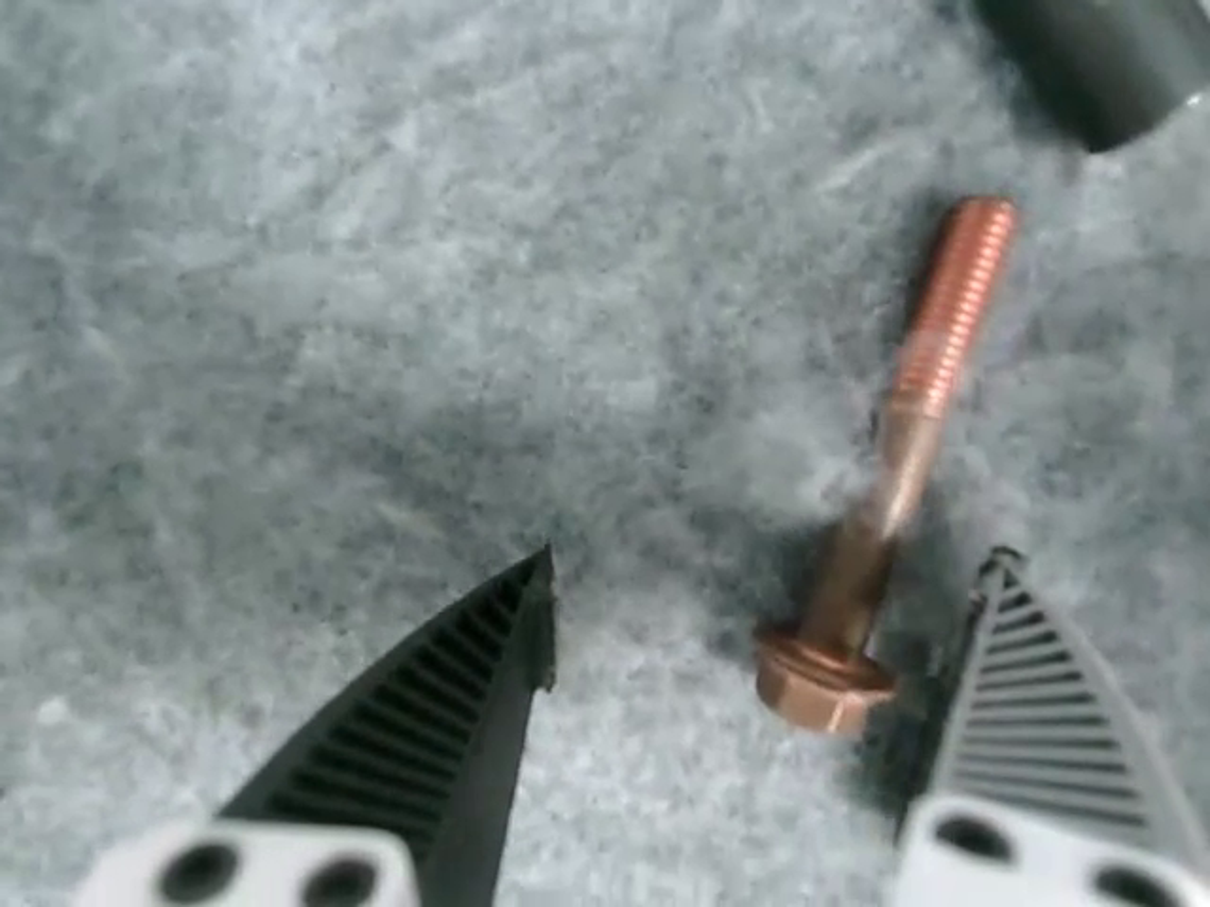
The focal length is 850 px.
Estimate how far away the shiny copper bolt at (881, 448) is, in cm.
11.5
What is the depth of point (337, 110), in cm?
11.5
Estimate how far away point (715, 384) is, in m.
0.119
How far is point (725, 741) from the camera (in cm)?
12.9
